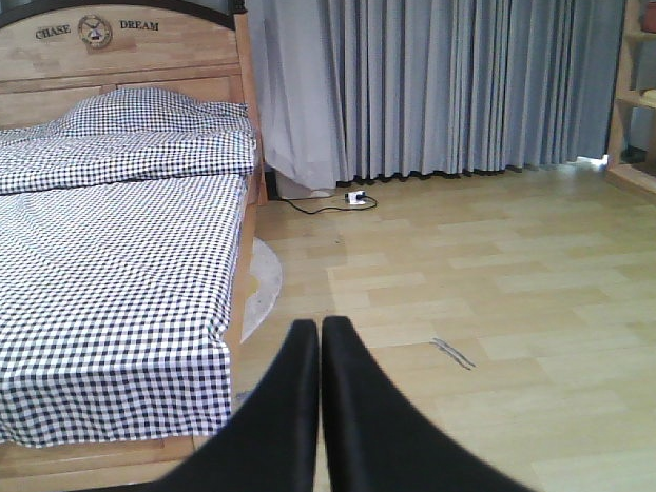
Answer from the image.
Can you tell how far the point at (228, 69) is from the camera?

around 2.62 meters

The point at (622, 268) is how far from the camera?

around 2.07 meters

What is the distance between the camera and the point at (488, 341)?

around 1.69 meters

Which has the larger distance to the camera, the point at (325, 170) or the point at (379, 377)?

the point at (325, 170)

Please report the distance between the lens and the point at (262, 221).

around 2.71 meters

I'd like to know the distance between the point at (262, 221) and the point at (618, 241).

around 1.64 meters

